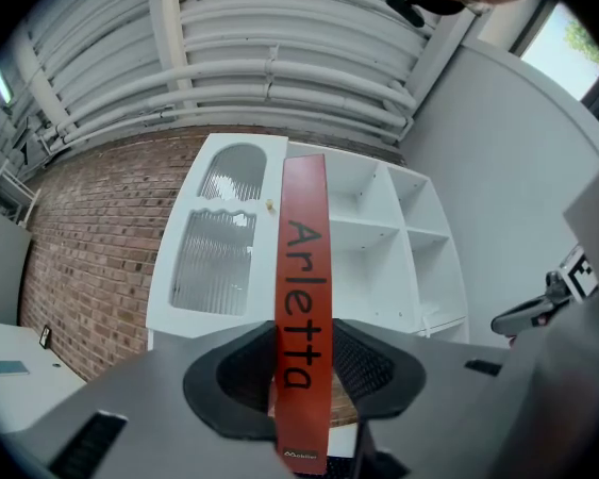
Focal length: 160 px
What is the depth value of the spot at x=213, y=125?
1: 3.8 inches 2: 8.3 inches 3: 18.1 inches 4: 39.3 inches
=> 4
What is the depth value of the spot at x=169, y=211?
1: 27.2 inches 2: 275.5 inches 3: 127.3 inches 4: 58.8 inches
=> 1
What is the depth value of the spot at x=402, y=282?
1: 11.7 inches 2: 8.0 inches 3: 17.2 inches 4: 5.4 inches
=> 3
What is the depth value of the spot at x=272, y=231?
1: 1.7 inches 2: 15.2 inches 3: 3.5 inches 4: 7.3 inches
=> 2
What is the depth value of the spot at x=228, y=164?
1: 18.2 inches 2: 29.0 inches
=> 1
